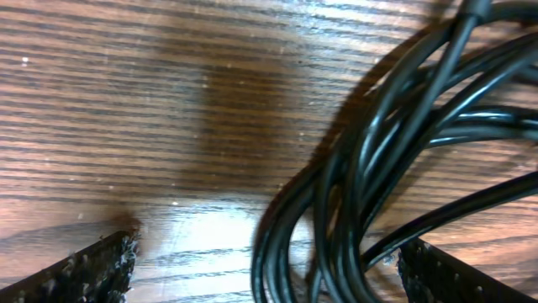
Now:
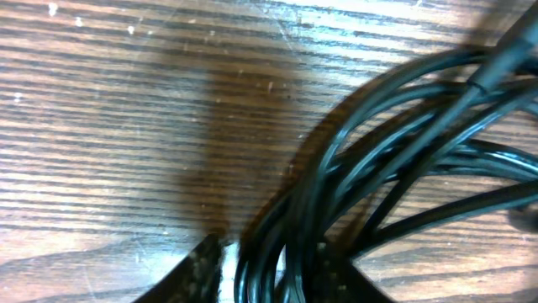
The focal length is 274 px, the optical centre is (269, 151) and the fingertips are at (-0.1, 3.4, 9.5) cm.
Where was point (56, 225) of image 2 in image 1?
[65, 195]
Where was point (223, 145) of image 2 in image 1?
[233, 112]
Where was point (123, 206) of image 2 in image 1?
[133, 176]
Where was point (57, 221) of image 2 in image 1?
[66, 192]
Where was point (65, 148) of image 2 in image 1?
[74, 115]
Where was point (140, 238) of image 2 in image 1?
[150, 209]
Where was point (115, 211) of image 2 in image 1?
[124, 181]
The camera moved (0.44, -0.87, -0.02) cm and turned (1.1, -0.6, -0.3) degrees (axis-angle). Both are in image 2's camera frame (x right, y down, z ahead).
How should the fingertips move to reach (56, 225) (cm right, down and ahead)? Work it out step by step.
Same point in image 1: (65, 195)
Lens distortion: small
With the camera's turn undone = (65, 195) rotated by (-1.1, 0.6, 0.3) degrees = (69, 199)
Shift in y = 199 - 225 = -26 px
Pixels from centre = 199 - 151 = 48 px
Depth = (focal length × move down - pixels from centre × move ahead) / shift = (274 × (-0.87) - 48 × (-0.02)) / (-26) = (-238.38 - (-0.96)) / (-26) = -237.42 / (-26) = 9.1 cm
Right of the camera = (x - centre x) × depth / focal length = (56 - 269) × 9.1 / 274 = -7.1 cm
Down from the camera = (y - centre y) × depth / focal length = (225 - 151) × 9.1 / 274 = 2.5 cm
From the fingertips = (right, down, depth) - fingertips = (-7.1, 2.5, 9.1) - (-0.1, 3.4, 9.5) = (-7.0, -0.9, -0.4) cm
Would the fingertips close on that exact spot? no
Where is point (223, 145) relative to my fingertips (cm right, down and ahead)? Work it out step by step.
Same point in image 1: (233, 112)
Lens distortion: small
With the camera's turn undone = (233, 112) rotated by (-1.1, 0.6, 0.3) degrees = (236, 117)
Shift in y = 117 - 145 = -28 px
Pixels from centre = 117 - 151 = -34 px
Depth = (focal length × move down - pixels from centre × move ahead) / shift = (274 × (-0.87) - (-34) × (-0.02)) / (-28) = (-238.38 - 0.68) / (-28) = -239.06 / (-28) = 8.5 cm
Right of the camera = (x - centre x) × depth / focal length = (223 - 269) × 8.5 / 274 = -1.4 cm
Down from the camera = (y - centre y) × depth / focal length = (145 - 151) × 8.5 / 274 = -0.2 cm
From the fingertips = (right, down, depth) - fingertips = (-1.4, -0.2, 8.5) - (-0.1, 3.4, 9.5) = (-1.3, -3.6, -1.0) cm
Would the fingertips close on that exact spot? no
